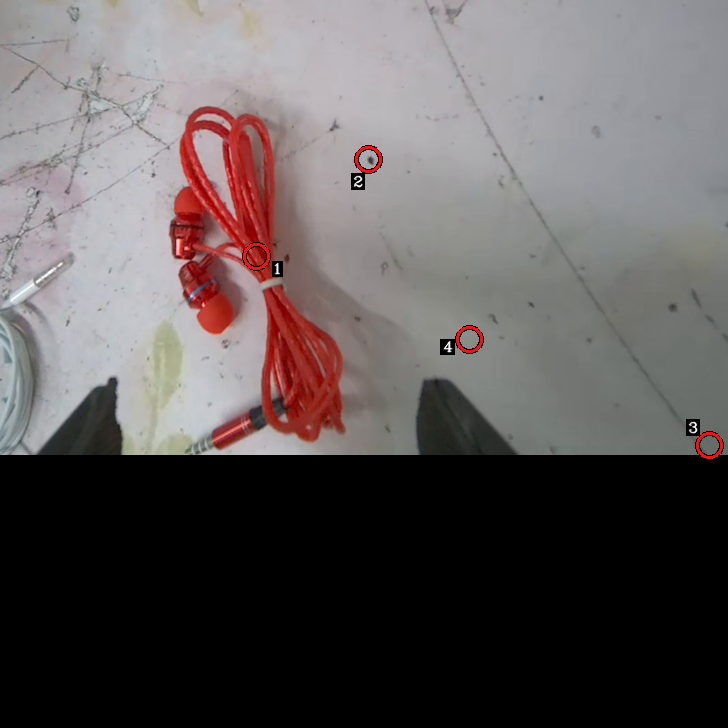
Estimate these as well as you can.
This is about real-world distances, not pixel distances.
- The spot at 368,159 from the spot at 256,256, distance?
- Best guess: 4.7 centimeters.
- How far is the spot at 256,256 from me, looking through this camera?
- It's about 13.8 centimeters away.
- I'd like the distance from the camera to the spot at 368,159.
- Approximately 15.3 centimeters.
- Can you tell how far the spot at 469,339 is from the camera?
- It's 14.5 centimeters away.
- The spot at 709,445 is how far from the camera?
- Around 13.5 centimeters.
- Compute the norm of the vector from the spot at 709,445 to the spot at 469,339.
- ~5.3 centimeters
